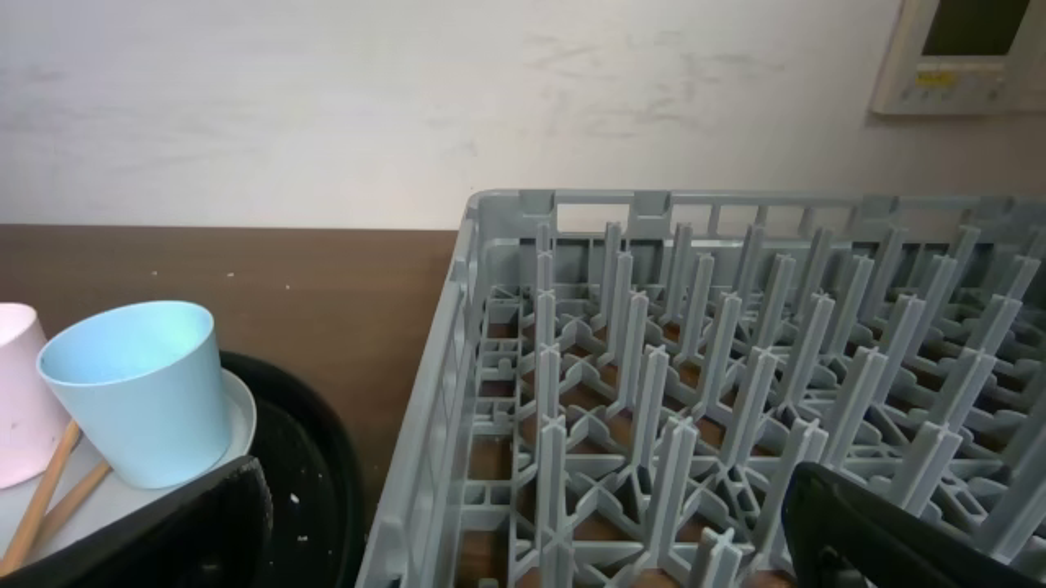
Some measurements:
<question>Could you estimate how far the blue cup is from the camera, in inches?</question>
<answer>11.5</answer>
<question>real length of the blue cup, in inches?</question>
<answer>3.9</answer>
